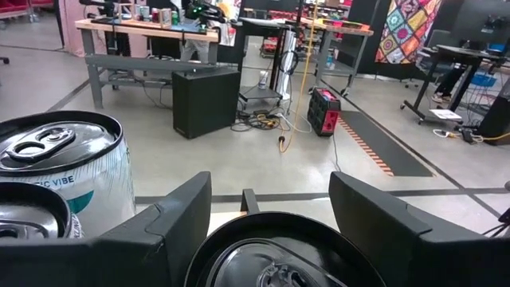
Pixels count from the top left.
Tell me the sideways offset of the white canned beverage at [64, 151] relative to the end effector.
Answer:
Left 89 millimeters
